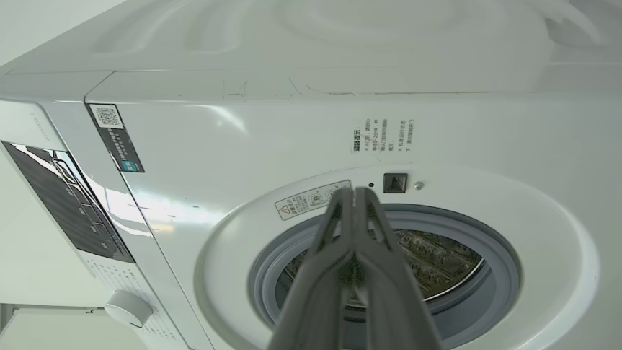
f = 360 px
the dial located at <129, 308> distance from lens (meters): 0.474
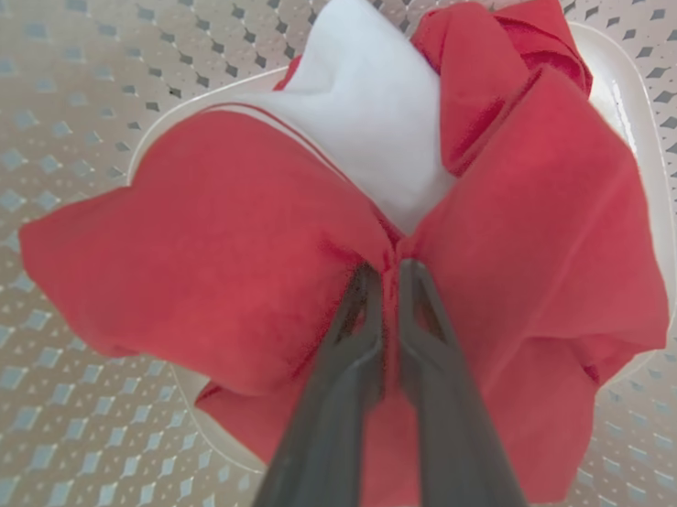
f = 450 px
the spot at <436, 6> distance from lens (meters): 0.177
